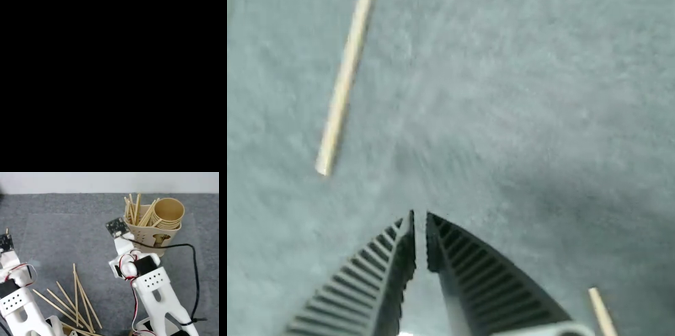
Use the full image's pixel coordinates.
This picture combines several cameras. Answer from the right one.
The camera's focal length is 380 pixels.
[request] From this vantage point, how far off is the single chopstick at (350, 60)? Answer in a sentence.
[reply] The z-distance from the camera to the single chopstick at (350, 60) is 0.262 meters.
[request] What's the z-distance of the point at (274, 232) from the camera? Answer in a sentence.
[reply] From the viewpoint of this photo, the point at (274, 232) is 0.245 meters away.
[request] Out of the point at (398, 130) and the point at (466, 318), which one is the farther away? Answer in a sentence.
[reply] Given the point at (398, 130) and the point at (466, 318), the farther one from the lens is the point at (398, 130).
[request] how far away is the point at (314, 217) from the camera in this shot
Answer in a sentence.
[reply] The camera sees the point at (314, 217) at a depth of 0.243 meters.
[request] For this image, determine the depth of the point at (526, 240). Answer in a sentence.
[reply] The picture puts the point at (526, 240) at a depth of 0.223 meters.
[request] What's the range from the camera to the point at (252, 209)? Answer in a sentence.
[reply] From the viewpoint of this photo, the point at (252, 209) is 0.250 meters away.
